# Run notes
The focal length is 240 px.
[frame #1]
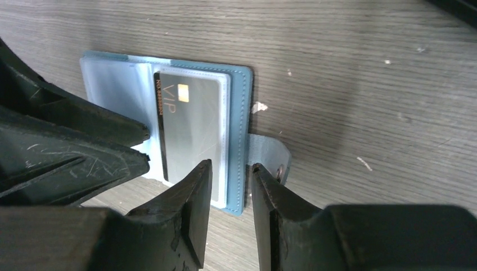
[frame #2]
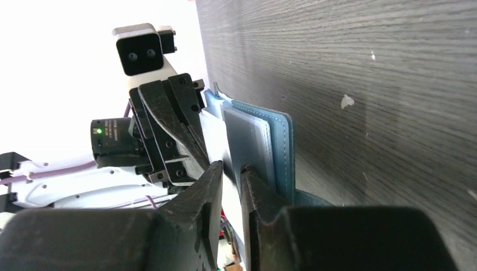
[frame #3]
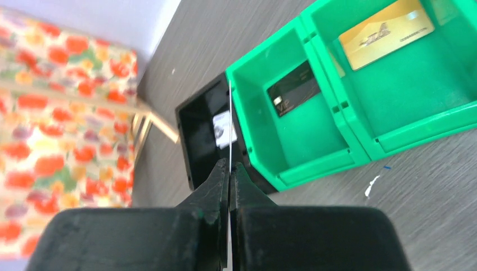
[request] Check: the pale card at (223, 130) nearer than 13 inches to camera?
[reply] no
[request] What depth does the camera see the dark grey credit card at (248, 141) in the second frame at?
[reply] 4.9 inches
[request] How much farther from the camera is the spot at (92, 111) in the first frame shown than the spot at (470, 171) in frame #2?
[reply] 4.0 inches
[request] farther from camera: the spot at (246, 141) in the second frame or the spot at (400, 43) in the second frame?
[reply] the spot at (246, 141) in the second frame
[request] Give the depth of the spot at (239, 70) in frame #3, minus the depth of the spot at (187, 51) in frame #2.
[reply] -14.1 inches
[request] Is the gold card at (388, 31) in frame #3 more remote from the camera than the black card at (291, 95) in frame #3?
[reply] no
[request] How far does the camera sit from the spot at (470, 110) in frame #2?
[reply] 2.7 inches
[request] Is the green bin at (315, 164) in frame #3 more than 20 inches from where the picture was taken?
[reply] no
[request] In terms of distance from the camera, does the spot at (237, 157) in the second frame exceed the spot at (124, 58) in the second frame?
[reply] no
